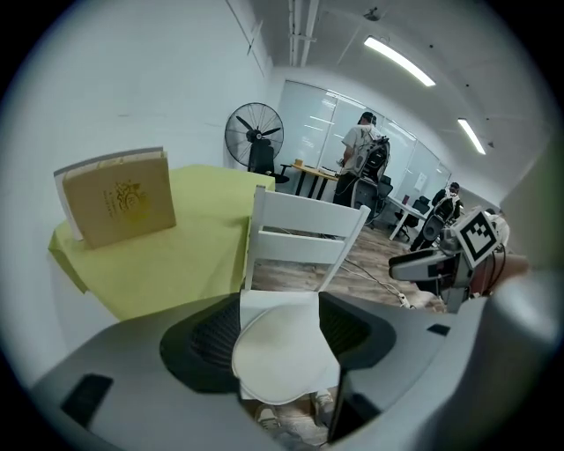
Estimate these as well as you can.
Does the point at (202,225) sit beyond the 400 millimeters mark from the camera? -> nope
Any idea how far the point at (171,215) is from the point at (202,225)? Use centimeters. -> Roughly 7.6 centimeters.
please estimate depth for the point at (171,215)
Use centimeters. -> About 25.1 centimeters.
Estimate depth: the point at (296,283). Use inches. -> Its depth is about 44.3 inches.
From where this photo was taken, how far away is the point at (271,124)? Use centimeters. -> Estimated at 152.3 centimeters.
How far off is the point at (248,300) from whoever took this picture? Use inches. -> 19.4 inches from the camera.
